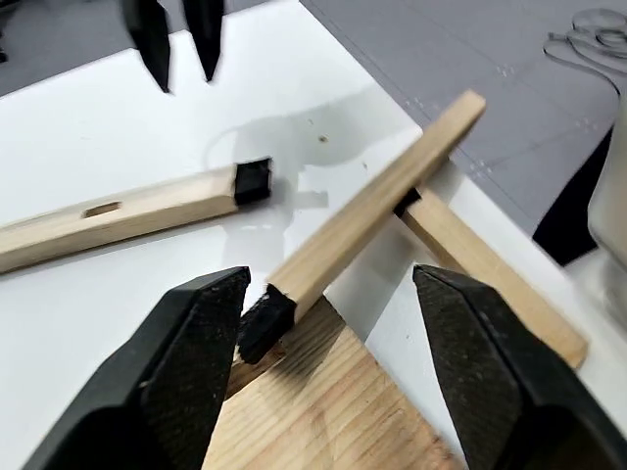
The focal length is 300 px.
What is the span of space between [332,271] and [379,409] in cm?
6.9

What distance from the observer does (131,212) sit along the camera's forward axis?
232 mm

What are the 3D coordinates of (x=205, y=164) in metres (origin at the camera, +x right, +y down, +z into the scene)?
(-0.109, -0.083, 0.275)

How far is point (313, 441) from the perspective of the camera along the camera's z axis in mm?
135

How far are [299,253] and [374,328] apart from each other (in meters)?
0.068

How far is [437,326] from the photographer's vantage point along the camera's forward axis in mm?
84

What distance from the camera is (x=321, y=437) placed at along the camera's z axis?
5.33 inches

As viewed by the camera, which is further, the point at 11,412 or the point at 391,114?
the point at 391,114

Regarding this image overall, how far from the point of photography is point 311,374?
151 millimetres

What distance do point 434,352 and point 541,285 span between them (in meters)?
0.137

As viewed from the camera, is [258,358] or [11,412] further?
[11,412]

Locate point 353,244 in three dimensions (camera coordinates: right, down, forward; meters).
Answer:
(0.017, -0.006, 0.162)

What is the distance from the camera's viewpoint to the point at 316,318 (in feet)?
0.546

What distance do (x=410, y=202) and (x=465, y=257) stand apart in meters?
0.048

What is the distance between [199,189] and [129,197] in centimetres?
6.2

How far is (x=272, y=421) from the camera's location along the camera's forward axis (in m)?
0.142

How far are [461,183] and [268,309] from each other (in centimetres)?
17.8

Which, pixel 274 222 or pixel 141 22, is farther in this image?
pixel 274 222

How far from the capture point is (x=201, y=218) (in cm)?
23.8

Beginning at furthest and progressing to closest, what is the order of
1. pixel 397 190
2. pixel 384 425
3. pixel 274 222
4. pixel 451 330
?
pixel 274 222, pixel 397 190, pixel 384 425, pixel 451 330

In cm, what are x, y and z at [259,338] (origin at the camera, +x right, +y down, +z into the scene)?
(-2.9, 3.8, 13.5)

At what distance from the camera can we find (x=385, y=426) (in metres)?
0.135

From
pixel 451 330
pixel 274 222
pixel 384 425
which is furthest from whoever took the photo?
pixel 274 222
